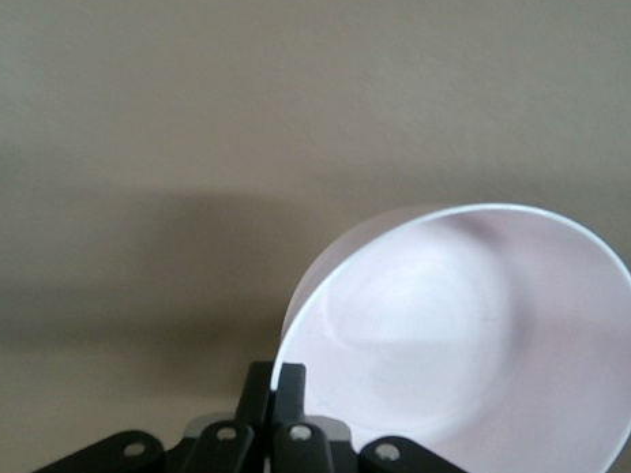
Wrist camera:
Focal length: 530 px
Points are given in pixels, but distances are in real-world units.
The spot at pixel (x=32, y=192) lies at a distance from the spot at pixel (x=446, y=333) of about 8.6 in.
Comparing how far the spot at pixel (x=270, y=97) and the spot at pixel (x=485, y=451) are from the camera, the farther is the spot at pixel (x=270, y=97).
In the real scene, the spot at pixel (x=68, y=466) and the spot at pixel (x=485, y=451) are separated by 5.9 in, point to point.
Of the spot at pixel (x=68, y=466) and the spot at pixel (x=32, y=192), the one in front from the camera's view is the spot at pixel (x=68, y=466).
